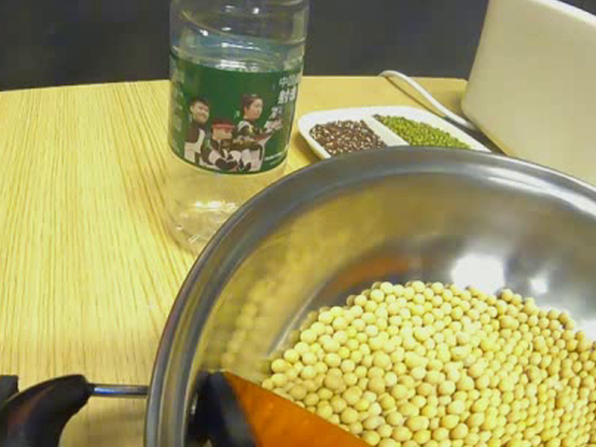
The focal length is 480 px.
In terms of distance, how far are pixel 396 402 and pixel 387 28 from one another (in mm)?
464

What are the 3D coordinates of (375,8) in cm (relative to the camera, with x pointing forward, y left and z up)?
(48.7, -10.9, 26.4)

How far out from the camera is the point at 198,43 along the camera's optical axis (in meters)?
0.182

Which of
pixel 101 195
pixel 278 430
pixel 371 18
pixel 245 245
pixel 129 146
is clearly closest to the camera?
pixel 278 430

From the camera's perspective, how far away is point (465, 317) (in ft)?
0.747

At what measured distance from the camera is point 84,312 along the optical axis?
0.206 metres

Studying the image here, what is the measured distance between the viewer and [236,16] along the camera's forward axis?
175 mm

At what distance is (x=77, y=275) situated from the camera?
0.224 m

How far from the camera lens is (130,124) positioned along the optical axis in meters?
0.364

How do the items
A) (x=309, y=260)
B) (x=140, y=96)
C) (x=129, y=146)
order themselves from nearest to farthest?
1. (x=309, y=260)
2. (x=129, y=146)
3. (x=140, y=96)

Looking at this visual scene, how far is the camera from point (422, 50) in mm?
535

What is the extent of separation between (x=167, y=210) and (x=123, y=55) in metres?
0.303

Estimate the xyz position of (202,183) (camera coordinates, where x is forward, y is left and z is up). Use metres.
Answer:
(0.226, 0.046, 0.022)

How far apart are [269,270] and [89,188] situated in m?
0.171

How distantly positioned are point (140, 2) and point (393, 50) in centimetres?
29.9

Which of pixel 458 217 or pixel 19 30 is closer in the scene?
pixel 458 217

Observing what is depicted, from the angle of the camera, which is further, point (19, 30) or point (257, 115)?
point (19, 30)

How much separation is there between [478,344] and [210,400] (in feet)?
0.471

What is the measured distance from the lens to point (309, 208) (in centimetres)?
18.2

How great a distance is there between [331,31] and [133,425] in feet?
1.585

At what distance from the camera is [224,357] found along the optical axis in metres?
0.164

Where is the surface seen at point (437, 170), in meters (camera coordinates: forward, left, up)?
(0.220, -0.069, 0.026)
